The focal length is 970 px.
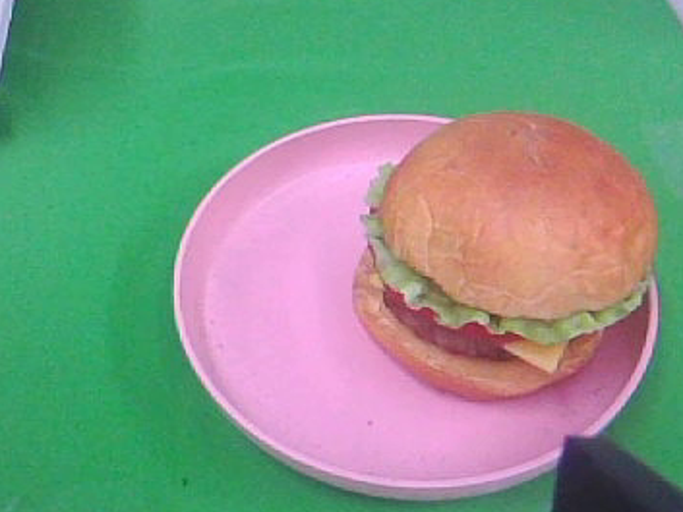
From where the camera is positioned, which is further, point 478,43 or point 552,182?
point 478,43

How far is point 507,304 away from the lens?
36.2 cm

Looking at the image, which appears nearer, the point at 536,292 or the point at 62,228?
the point at 536,292

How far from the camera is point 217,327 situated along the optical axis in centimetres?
43.4

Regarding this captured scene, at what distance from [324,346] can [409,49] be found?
0.234 m

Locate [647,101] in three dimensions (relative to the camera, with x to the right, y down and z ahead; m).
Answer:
(0.171, -0.088, 0.565)

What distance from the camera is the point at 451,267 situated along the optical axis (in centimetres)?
36.6

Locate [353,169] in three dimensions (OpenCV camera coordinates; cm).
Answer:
(0.6, -4.5, 49.8)

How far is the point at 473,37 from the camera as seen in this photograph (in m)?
0.599

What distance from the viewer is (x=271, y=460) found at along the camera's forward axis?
0.406 meters

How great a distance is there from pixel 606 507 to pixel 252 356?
328mm

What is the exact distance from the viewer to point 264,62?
579 mm

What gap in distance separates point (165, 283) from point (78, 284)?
4.3cm

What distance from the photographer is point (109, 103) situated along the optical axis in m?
0.551

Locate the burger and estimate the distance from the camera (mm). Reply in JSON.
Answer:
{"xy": [509, 252], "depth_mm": 357}

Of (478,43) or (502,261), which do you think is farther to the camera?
(478,43)

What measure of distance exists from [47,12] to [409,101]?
0.795ft

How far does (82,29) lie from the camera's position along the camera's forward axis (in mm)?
597

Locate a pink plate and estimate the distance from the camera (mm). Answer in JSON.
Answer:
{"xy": [279, 319], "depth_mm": 442}
